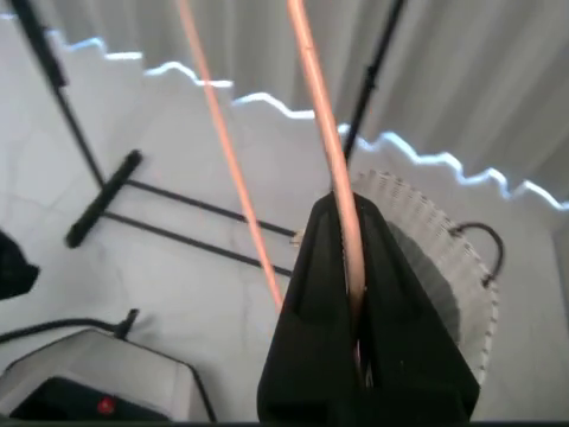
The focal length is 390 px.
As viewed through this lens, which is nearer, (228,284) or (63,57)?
(228,284)

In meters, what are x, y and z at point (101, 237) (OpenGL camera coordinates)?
(-0.569, -0.076, -1.234)

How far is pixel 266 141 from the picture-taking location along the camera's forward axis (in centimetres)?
151.0

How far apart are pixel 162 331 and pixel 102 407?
0.356 metres

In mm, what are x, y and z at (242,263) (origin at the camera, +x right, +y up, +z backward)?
(-132, -160, -1237)

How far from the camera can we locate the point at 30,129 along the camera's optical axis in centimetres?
142.4

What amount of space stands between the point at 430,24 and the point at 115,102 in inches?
46.40

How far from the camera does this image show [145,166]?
4.570ft

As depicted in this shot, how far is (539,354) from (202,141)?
1380mm

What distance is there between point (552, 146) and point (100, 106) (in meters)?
1.685

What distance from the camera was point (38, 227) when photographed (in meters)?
1.231

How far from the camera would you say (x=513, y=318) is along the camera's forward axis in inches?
48.46

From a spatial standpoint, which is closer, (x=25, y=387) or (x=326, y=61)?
(x=25, y=387)

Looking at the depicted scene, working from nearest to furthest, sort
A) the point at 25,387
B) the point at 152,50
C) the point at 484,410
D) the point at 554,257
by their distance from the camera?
1. the point at 25,387
2. the point at 484,410
3. the point at 554,257
4. the point at 152,50

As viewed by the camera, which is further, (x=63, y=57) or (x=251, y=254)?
(x=63, y=57)

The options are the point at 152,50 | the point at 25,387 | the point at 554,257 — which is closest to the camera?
the point at 25,387

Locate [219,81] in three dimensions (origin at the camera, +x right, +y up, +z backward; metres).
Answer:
(-0.270, 0.558, -1.641)

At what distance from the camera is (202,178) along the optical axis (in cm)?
139.4

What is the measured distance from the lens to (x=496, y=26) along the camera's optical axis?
42.12 inches

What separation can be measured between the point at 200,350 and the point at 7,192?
817 millimetres

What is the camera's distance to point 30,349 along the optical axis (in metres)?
1.046

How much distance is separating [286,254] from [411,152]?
0.706 m

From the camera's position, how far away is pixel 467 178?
1507 millimetres
